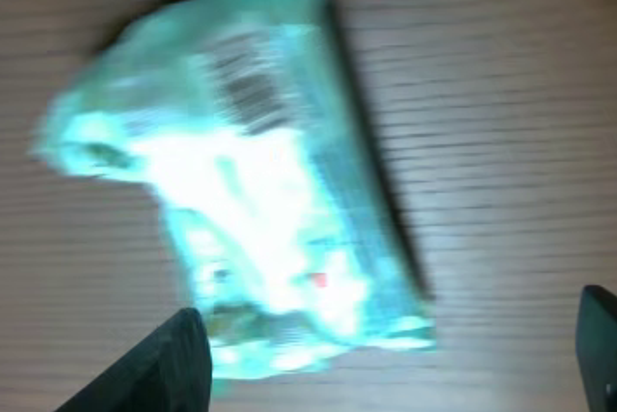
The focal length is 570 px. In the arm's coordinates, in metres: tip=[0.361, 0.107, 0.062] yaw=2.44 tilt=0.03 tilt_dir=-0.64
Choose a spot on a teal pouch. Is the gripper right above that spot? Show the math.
Teal pouch: at (209, 113)
Spot straight below the gripper: (385, 152)
Gap right in the image ≈ -0.039 m
Gap up in the image ≈ 0.023 m
Image right, in the arm's axes = (cos(yaw), sin(yaw)) = (cos(2.44), sin(2.44)) = (-0.764, 0.645)
Image up, in the arm's axes = (-sin(yaw), cos(yaw)) = (-0.645, -0.764)
Move = gap right × image right + gap up × image up = -0.039 × (-0.764, 0.645) + 0.023 × (-0.645, -0.764) = (0.015, -0.043) m
New position = tip + move = (0.361, 0.107) + (0.015, -0.043) = (0.376, 0.064) m
Length of the move = √(0.015² + (-0.043)²) = 0.046 m
Lined up (within 0.02 m)? 0.046 ≥ 0.02, so no
